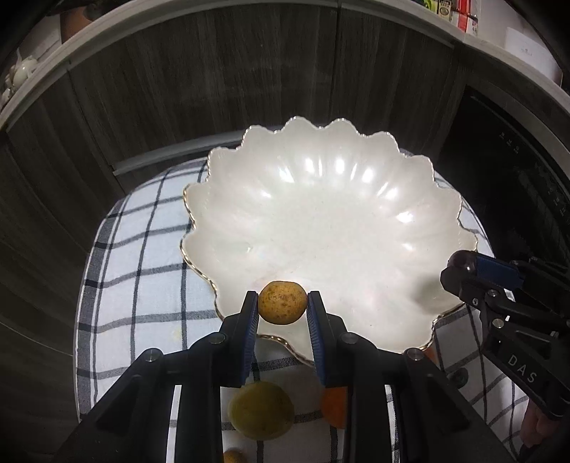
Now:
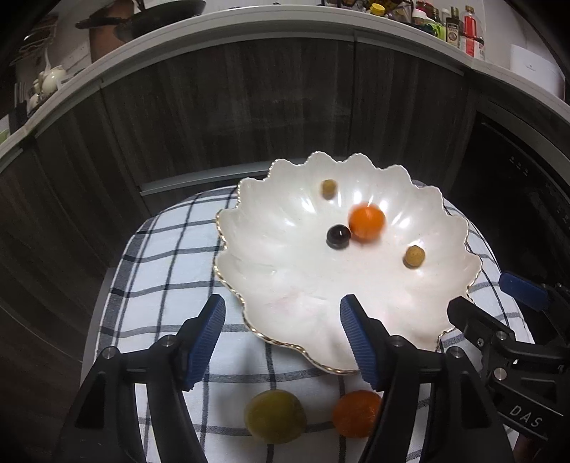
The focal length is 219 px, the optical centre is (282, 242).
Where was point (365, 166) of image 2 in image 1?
[348, 132]
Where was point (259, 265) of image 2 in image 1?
[234, 242]
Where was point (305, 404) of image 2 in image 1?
[291, 393]
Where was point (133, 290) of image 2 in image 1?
[106, 280]
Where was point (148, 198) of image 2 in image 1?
[122, 177]
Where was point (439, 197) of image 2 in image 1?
[430, 168]
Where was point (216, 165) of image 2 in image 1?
[189, 137]
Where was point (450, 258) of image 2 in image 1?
[442, 233]
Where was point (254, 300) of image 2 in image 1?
[228, 284]
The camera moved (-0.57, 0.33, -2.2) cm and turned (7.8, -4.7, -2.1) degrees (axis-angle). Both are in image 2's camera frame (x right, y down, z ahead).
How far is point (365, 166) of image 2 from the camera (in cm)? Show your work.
Match in image 1: (348, 132)
Lens distortion: too large to triangulate
Depth by eye ≈ 29.0 cm
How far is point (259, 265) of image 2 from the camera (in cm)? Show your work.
Match in image 1: (234, 242)
Lens distortion: small
Without the rotation = (234, 242) rotated by (-7.8, 4.7, 2.1) degrees = (252, 270)
Parallax in x = 252 - 259 = -7 px, too small to triangulate
Depth by eye ≈ 23.4 cm
